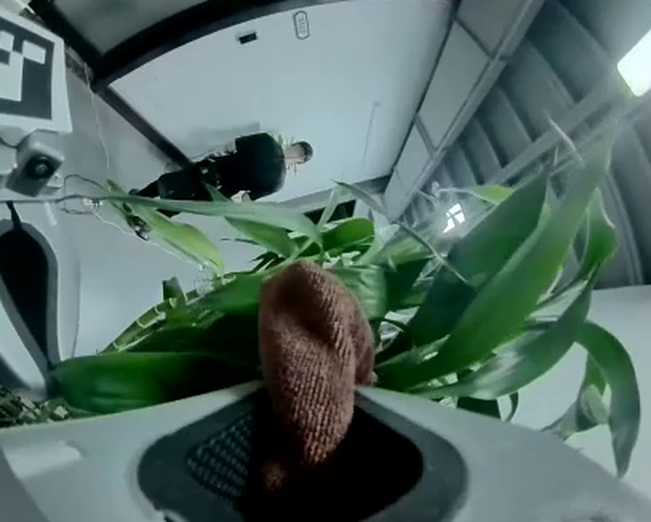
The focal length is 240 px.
**farther from camera: point (x=122, y=172) or the brown cloth near (x=311, y=346)? Tell me briefly.**
For point (x=122, y=172) versus the brown cloth near (x=311, y=346), the deeper object is point (x=122, y=172).

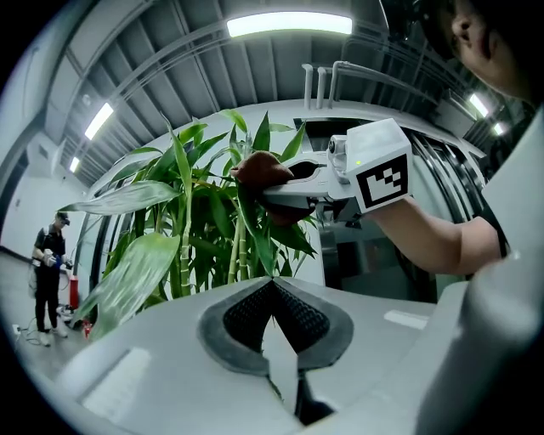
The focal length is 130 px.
**farther from camera: the cloth near (x=259, y=171) or point (x=288, y=238)? Tell me briefly.**
For the cloth near (x=259, y=171) versus point (x=288, y=238), the deeper object is point (x=288, y=238).

